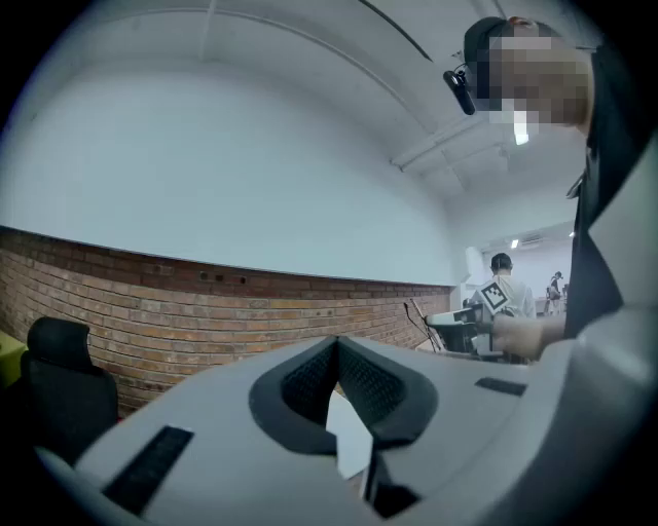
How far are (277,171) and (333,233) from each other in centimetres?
49.7

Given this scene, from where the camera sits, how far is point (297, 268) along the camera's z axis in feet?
2.531

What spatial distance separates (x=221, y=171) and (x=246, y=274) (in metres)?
0.551

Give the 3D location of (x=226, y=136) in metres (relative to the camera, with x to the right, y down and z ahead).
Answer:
(-0.589, -0.713, 0.633)

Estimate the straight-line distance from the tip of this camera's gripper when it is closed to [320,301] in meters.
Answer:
0.885

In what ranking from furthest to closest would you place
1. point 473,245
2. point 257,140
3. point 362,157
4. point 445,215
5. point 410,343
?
point 445,215 → point 473,245 → point 410,343 → point 362,157 → point 257,140

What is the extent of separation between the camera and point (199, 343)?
566mm

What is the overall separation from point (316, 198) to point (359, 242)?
40.7 centimetres

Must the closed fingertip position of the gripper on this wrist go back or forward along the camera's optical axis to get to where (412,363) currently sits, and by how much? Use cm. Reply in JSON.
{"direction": "back", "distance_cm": 4.4}

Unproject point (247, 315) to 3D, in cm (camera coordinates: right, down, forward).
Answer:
(-43.3, 28.1, 72.3)

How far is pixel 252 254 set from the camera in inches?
26.01

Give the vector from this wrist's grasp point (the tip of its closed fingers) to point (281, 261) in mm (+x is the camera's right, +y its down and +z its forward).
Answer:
(-249, -55, 621)

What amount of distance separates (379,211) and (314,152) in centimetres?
69.5

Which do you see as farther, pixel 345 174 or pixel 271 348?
pixel 345 174

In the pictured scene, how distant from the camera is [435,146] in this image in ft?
4.610

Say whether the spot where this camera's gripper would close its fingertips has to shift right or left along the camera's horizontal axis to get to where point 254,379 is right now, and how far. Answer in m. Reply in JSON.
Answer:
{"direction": "left", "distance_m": 0.042}

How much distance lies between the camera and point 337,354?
0.330ft

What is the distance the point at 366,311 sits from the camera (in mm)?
1169

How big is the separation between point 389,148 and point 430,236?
1252mm

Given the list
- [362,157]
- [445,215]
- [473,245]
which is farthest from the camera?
[445,215]

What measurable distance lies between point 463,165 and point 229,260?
328.7cm

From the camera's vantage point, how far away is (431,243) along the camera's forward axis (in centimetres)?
177.0

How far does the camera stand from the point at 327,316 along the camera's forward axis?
97.7cm

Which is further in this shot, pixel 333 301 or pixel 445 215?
pixel 445 215

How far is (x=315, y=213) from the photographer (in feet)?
2.895

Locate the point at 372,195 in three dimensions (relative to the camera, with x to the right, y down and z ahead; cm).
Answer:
(35.2, -56.0, 122.7)

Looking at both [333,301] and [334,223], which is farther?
[333,301]
